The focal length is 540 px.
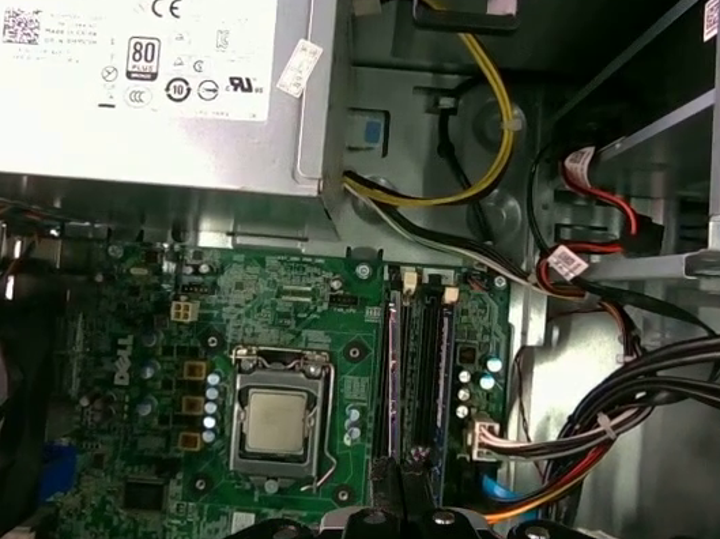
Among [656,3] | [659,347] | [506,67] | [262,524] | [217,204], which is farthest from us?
[506,67]

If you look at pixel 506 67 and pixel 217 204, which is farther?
pixel 506 67

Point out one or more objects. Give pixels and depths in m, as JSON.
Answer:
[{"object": "thin greenish strip", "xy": [395, 372], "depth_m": 0.280}]

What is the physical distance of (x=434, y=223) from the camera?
0.297m

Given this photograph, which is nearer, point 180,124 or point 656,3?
point 180,124

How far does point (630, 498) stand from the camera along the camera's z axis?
0.303m

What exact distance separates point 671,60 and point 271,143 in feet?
0.456

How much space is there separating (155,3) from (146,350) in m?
0.190

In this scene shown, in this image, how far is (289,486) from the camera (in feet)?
0.927

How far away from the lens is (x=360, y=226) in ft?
0.981

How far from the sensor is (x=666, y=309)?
219 millimetres

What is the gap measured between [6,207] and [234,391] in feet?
0.439

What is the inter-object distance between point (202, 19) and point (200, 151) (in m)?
0.037

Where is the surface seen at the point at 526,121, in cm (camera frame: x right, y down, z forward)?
(9.2, -8.2, 29.7)

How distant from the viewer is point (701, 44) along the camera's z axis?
6.41 inches

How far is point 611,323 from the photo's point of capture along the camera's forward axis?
302 mm

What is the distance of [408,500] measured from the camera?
0.128 m

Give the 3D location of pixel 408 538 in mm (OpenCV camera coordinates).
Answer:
(11, 59, 117)
